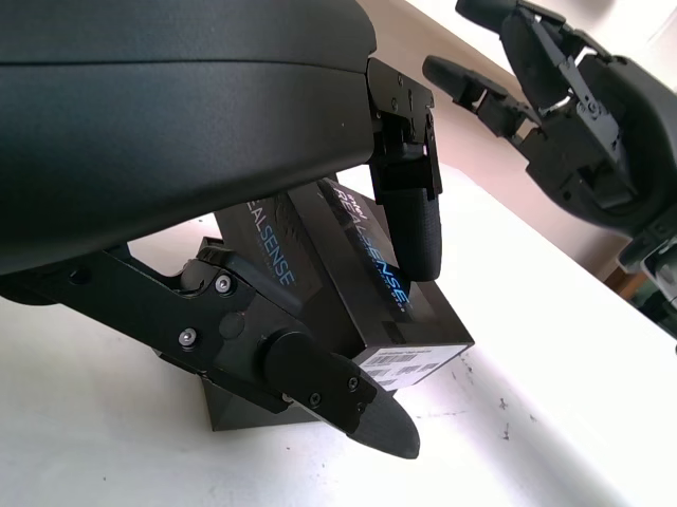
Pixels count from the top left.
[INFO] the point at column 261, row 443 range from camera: 172 mm
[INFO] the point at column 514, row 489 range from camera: 218 mm
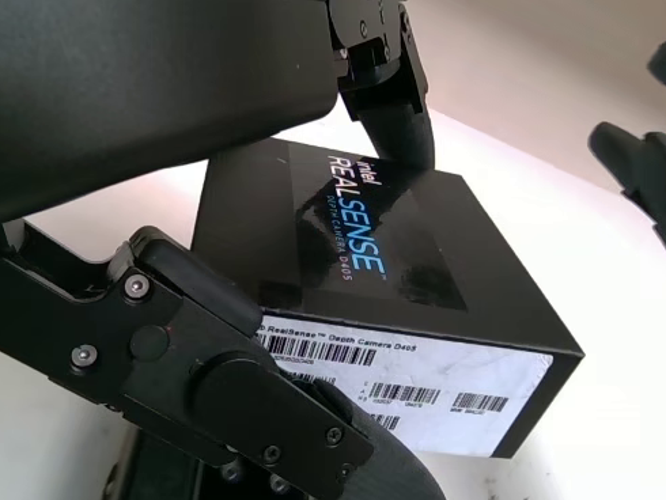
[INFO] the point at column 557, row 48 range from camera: 551 mm
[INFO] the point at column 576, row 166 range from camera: 669 mm
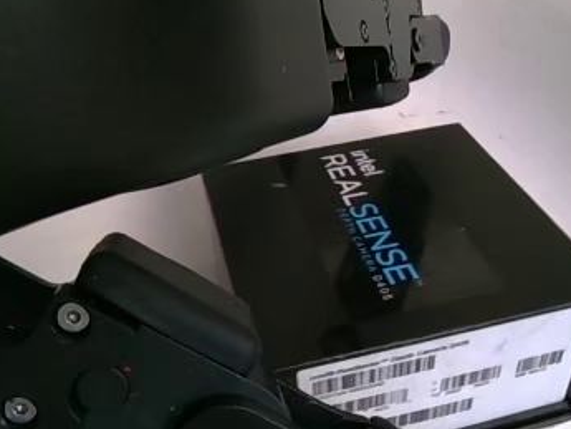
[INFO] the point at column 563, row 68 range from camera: 307 mm
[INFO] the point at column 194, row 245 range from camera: 235 mm
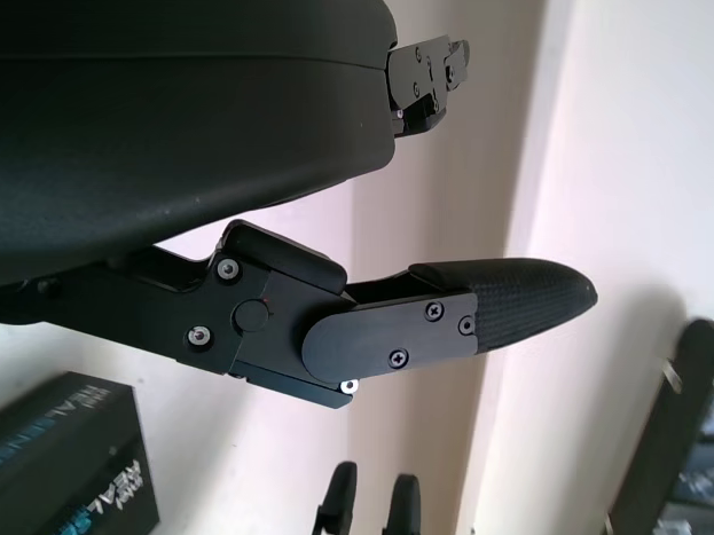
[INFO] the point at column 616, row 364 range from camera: 626 mm
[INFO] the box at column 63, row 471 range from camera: 160 mm
